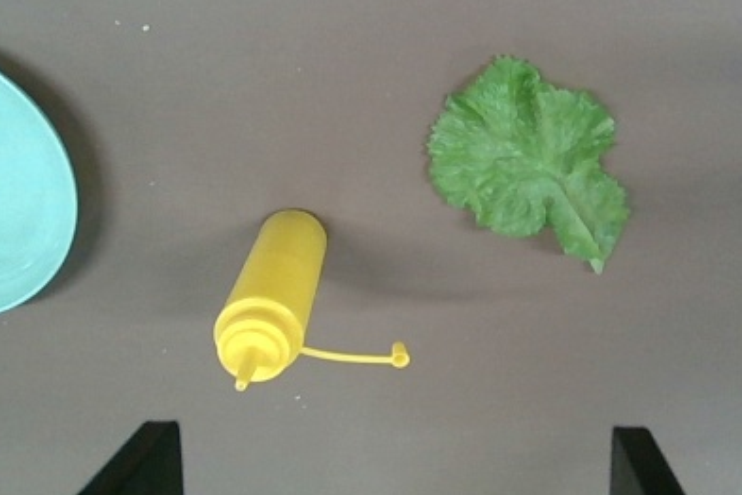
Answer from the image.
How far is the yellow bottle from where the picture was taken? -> 37.6 cm.
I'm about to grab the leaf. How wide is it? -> 14.4 cm.
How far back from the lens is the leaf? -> 49.2 cm.
